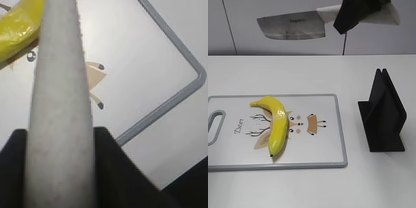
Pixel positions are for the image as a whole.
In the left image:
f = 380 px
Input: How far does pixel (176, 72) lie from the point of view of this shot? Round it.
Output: 15 in
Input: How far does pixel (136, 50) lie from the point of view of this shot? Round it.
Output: 15 in
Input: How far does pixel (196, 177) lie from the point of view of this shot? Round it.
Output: 15 in
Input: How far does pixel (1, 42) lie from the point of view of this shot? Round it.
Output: 14 in
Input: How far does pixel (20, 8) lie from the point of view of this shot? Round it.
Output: 14 in
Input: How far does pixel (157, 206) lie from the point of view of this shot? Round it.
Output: 3 in
